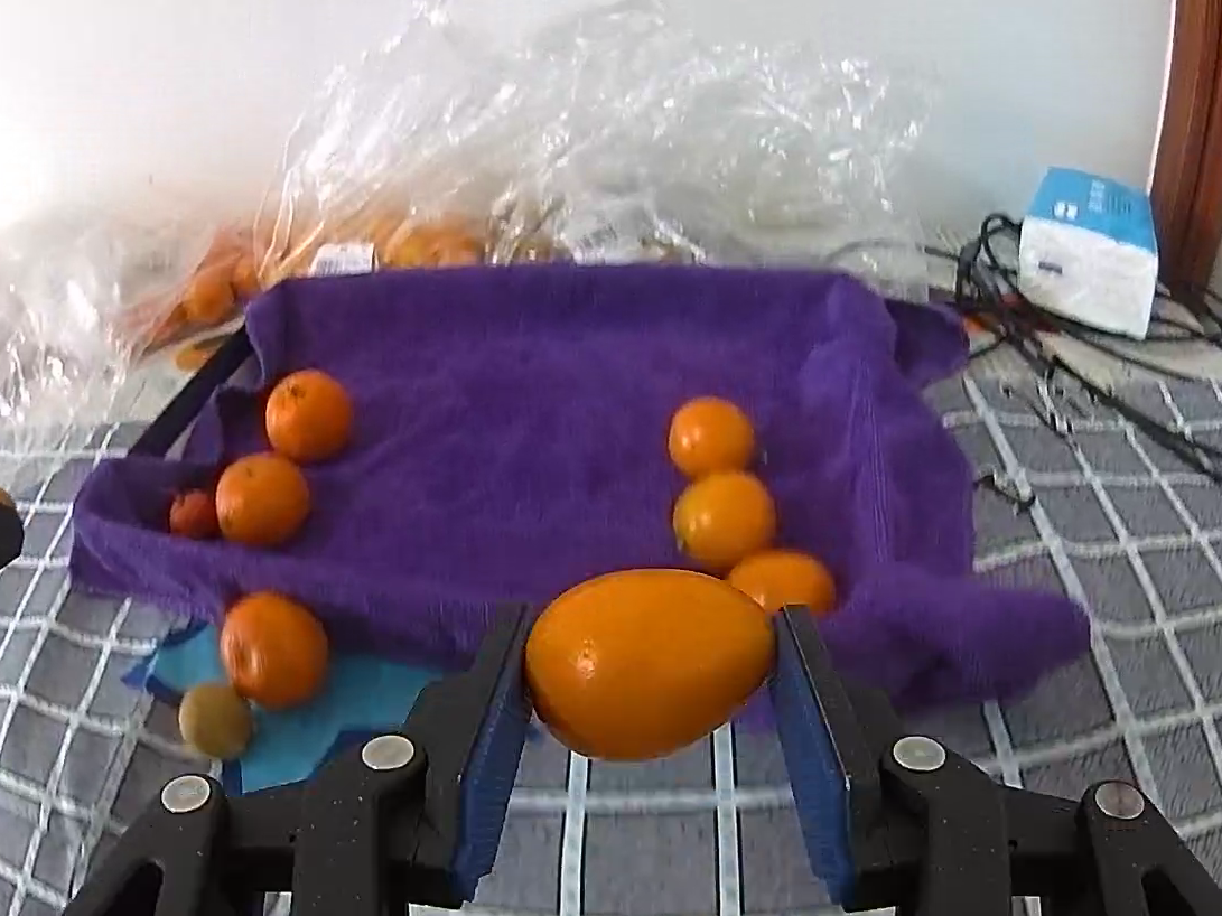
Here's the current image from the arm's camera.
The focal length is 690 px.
Taking x as the pixel column, increasing rightward, which object would argmax over x return: the oval orange fruit at pixel [642, 662] or the blue-and-white tissue pack?

the blue-and-white tissue pack

Is pulling the blue-and-white tissue pack to the left in the photo a way to move it away from the oval orange fruit at pixel [642, 662]?

no

If someone said the blue-and-white tissue pack is farther from the camera than the oval orange fruit at pixel [642, 662], would they be wrong or right?

right

Which half of the photo would you search to find the egg-shaped orange fruit at pixel [262, 495], left or right?

left

Would the oval orange fruit at pixel [642, 662] need a longer hook than the blue-and-white tissue pack to pull it in to the camera?

no

